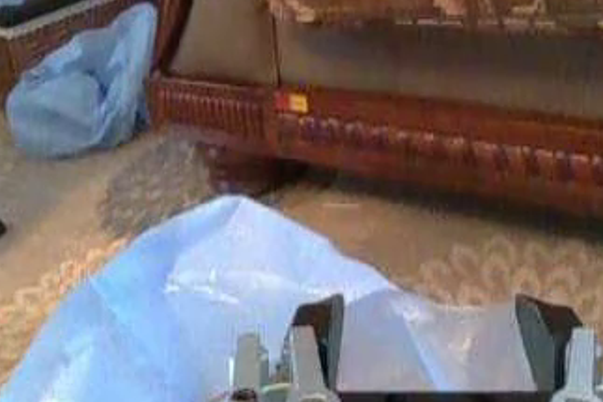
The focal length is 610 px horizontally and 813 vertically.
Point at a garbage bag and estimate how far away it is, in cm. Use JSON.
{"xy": [79, 103], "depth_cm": 117.5}
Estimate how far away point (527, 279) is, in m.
0.755
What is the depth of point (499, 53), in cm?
70.5
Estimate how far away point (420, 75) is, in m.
0.764
